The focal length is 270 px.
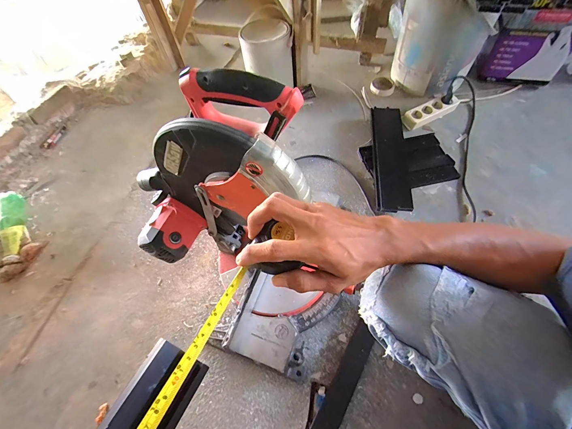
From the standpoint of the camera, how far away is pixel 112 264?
722 millimetres

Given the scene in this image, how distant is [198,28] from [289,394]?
1.48 metres

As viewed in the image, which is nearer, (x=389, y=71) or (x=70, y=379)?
(x=70, y=379)

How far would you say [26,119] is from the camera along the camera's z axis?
0.92 m

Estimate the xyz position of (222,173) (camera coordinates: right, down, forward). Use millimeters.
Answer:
(-95, -62, 409)

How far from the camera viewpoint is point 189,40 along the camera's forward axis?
50.60 inches

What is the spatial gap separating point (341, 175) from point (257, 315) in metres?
0.48

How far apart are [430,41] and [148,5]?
3.313 feet

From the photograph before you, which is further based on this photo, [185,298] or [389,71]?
[389,71]

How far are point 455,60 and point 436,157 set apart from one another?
1.166 feet

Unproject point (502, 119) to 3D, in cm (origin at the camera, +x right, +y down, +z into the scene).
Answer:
(73.3, -32.3, 91.9)

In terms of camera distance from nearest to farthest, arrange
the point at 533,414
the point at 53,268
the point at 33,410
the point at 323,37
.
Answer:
the point at 533,414, the point at 33,410, the point at 53,268, the point at 323,37

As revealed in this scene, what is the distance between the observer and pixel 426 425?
1.667 ft

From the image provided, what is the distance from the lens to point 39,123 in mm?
949

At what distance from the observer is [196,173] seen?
0.44 meters

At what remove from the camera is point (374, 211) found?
0.76 meters

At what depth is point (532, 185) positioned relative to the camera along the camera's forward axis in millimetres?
779

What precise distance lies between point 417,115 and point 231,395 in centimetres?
97.0

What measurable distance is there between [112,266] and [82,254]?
10.4cm

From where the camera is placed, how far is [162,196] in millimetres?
563

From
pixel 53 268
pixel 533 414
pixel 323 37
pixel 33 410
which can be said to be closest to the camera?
pixel 533 414

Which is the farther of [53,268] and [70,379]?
[53,268]

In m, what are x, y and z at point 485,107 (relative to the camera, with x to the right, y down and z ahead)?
(0.691, -0.373, 0.941)
